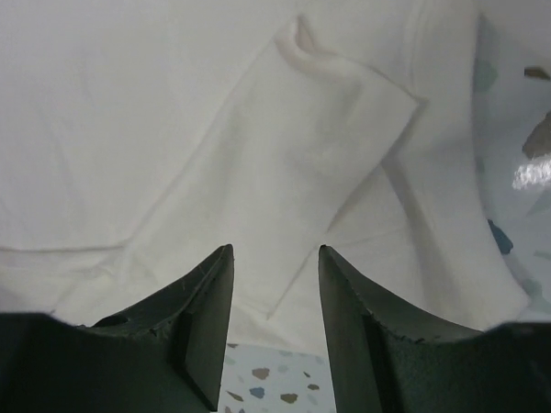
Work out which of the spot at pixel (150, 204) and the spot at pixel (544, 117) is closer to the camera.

the spot at pixel (544, 117)

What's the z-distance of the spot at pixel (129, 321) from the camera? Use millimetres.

about 71 mm

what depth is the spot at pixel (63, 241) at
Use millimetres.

about 361 mm

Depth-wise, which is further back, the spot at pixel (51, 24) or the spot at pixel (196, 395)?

the spot at pixel (51, 24)

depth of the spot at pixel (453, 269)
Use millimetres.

about 195 mm

